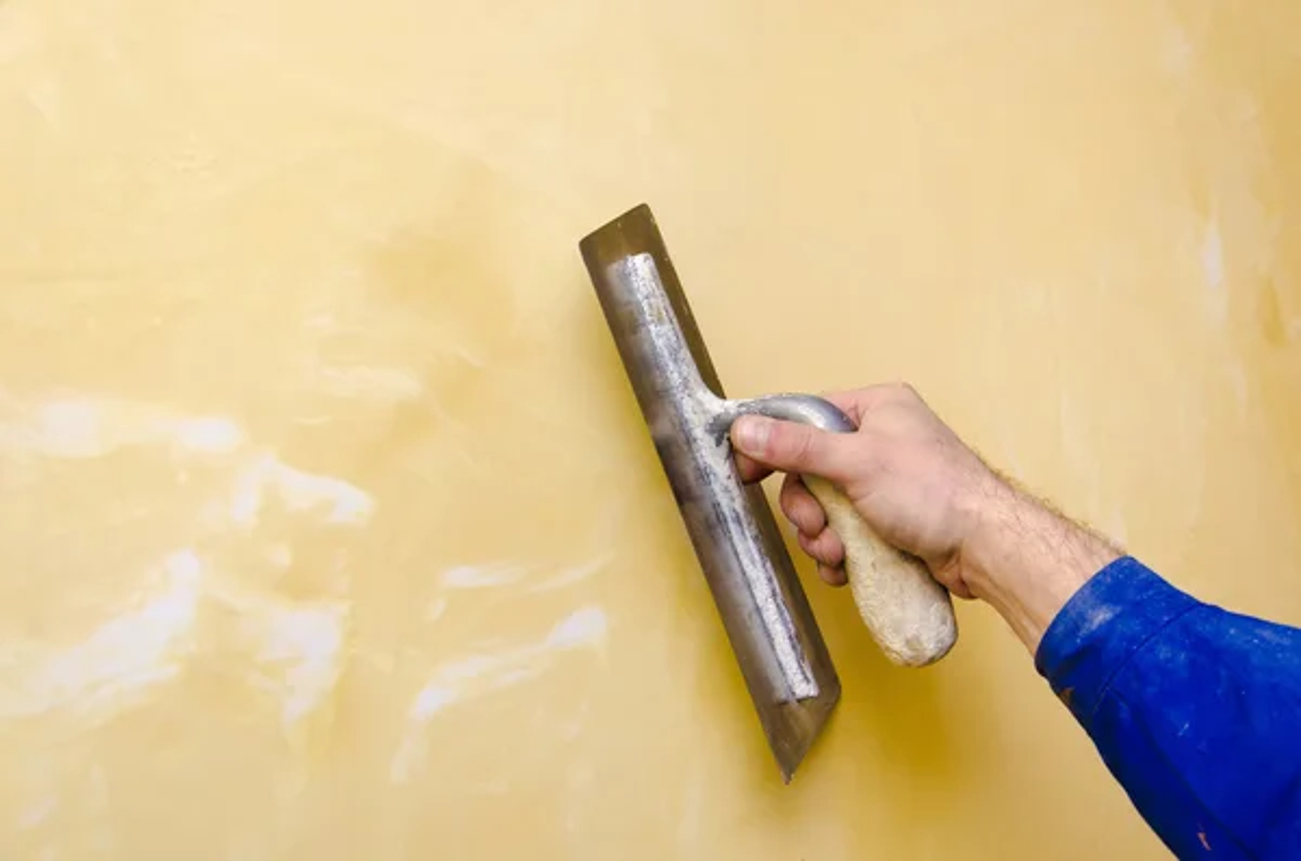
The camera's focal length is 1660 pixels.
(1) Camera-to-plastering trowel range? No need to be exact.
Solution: The camera is 804 millimetres from the plastering trowel.
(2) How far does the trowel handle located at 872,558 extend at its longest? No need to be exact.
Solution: I'd guess 143 millimetres.
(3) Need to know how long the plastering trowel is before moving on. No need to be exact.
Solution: That's around 254 millimetres.
